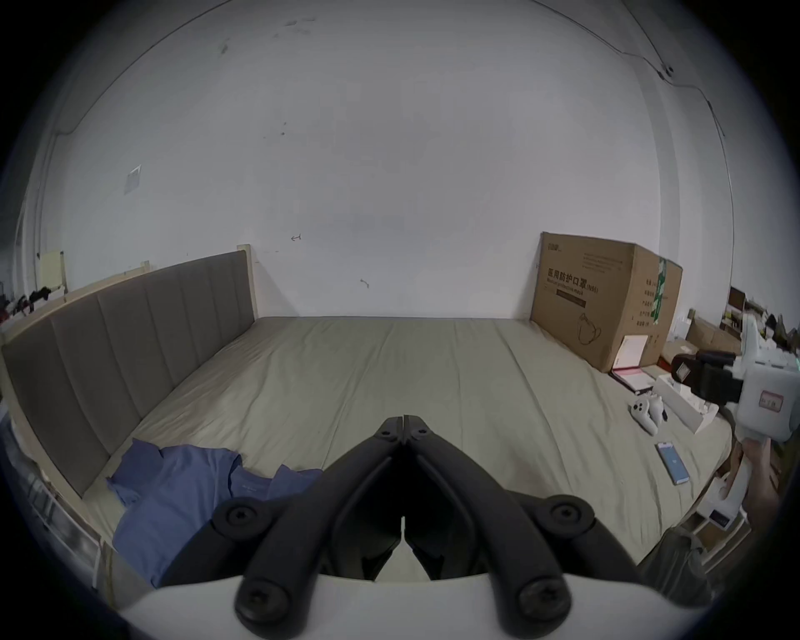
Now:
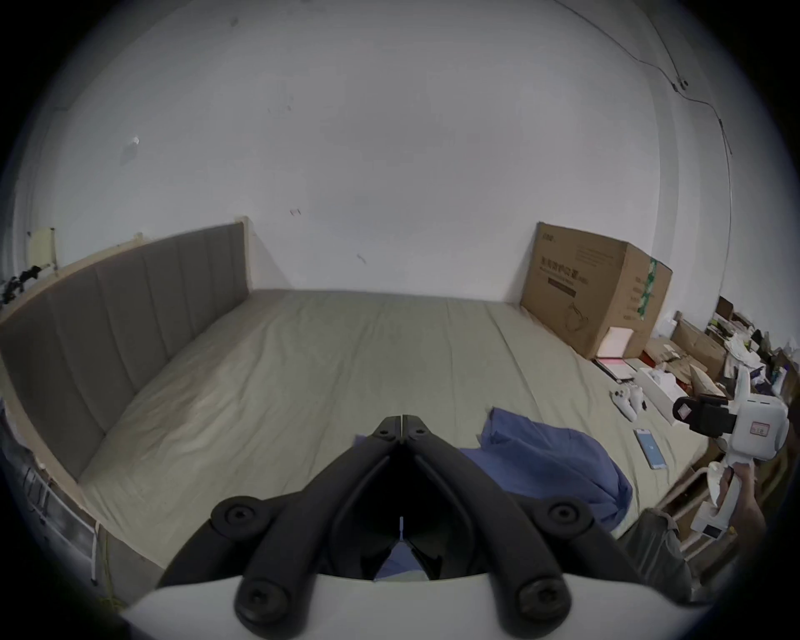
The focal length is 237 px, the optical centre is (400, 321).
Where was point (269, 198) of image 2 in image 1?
[271, 226]
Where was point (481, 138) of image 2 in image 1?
[477, 152]
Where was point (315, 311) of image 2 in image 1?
[320, 338]
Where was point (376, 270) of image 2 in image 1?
[381, 293]
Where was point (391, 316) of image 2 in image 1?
[396, 340]
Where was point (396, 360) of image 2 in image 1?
[401, 386]
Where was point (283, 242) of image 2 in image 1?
[287, 269]
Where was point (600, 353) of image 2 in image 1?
[616, 364]
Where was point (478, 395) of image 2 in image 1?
[486, 419]
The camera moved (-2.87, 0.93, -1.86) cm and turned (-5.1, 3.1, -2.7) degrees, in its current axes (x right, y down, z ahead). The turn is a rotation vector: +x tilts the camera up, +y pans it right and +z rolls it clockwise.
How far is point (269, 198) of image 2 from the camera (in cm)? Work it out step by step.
Same point in image 1: (271, 226)
Lens distortion: too large to triangulate
Depth ~ 92.7 cm
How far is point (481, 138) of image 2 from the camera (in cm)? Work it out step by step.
Same point in image 1: (477, 152)
Lens distortion: too large to triangulate
Depth ~ 89.3 cm
